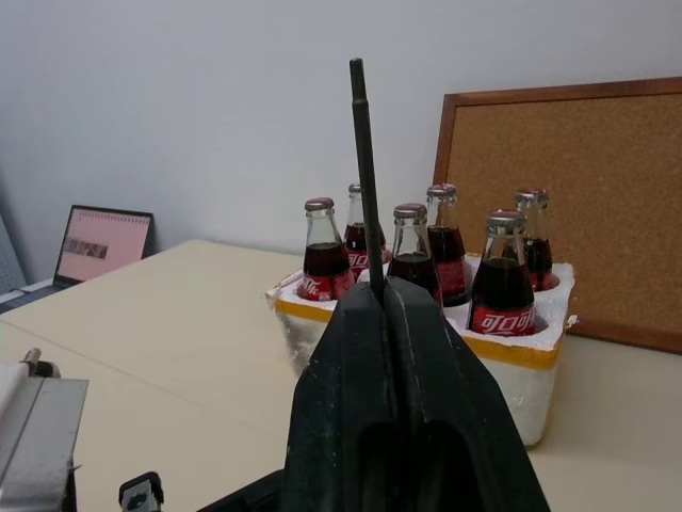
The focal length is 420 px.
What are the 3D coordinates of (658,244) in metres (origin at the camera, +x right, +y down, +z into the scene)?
(0.354, -0.013, 0.456)

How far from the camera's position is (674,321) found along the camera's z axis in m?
0.445

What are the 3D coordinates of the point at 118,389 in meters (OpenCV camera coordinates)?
(-0.225, 0.138, 0.433)

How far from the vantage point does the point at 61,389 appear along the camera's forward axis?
111 millimetres

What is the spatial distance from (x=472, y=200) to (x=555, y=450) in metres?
0.319

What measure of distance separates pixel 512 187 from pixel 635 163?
0.432 ft

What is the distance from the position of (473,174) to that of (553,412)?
307 millimetres

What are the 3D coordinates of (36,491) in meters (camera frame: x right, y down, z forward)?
(-0.061, 0.048, 0.085)

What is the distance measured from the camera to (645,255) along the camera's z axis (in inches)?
18.13

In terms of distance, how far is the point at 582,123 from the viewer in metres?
0.497

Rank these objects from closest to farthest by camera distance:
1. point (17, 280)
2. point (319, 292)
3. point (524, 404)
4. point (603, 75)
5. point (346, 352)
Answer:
1. point (346, 352)
2. point (524, 404)
3. point (319, 292)
4. point (603, 75)
5. point (17, 280)

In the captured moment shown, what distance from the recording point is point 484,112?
55.0cm

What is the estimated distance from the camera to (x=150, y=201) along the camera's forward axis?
3.141 feet

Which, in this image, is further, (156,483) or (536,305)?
(536,305)

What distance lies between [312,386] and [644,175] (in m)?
0.542

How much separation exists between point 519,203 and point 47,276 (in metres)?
1.420

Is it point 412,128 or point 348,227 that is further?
point 412,128

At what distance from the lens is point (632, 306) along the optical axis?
1.521ft

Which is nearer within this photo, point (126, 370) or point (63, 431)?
point (63, 431)

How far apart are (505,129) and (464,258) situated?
22.4 cm

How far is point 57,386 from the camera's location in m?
0.111

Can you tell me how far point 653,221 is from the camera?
45.8cm

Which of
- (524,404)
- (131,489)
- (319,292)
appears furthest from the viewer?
(319,292)
